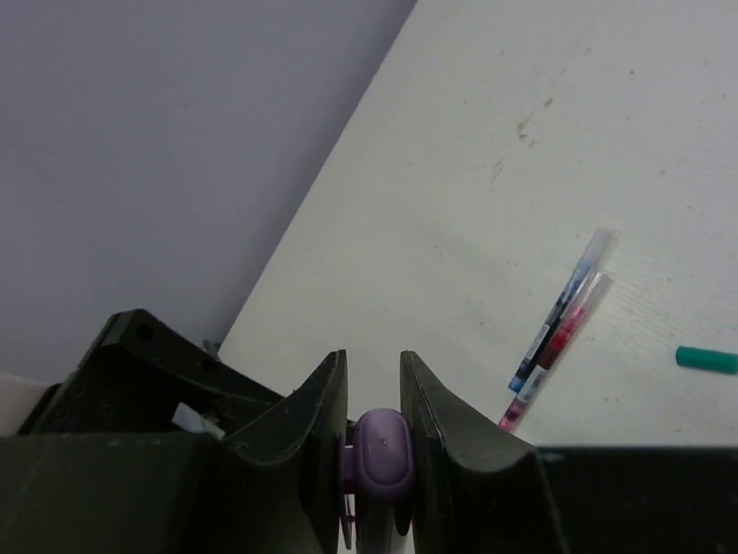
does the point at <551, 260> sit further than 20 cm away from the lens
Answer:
yes
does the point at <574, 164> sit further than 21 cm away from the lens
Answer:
yes
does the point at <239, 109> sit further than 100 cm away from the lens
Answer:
no
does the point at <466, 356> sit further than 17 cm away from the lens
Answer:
yes
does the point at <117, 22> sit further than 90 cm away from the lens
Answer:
no
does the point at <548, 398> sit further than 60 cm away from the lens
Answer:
no
